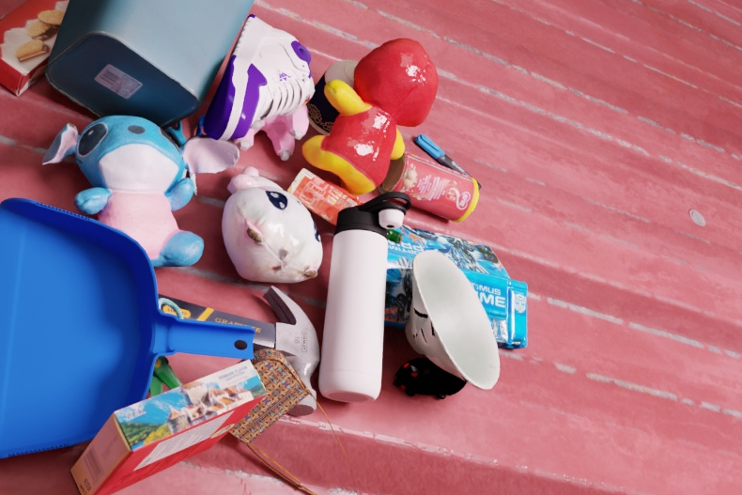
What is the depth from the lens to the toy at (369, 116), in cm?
112.2
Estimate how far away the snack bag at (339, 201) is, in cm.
108.9
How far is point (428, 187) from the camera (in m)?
1.16
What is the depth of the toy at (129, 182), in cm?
95.7
